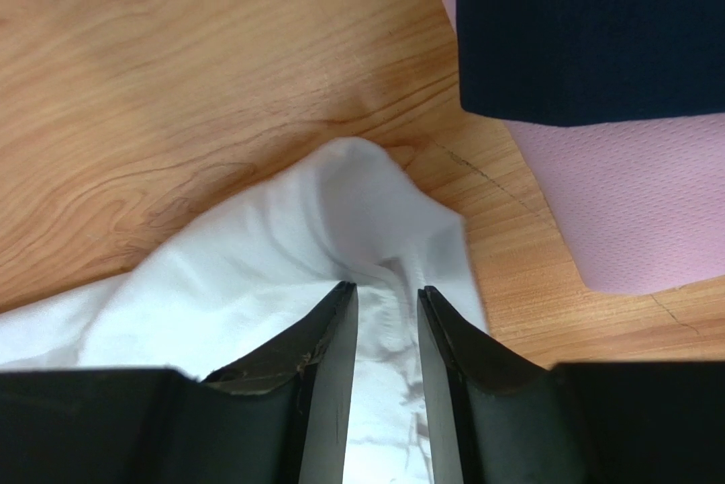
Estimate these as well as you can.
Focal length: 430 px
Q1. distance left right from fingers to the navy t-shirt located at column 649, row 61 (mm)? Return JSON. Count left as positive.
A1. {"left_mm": -45}

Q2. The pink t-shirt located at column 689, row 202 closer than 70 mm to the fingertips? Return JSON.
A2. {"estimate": false}

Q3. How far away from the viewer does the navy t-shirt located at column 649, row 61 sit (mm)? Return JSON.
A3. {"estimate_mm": 73}

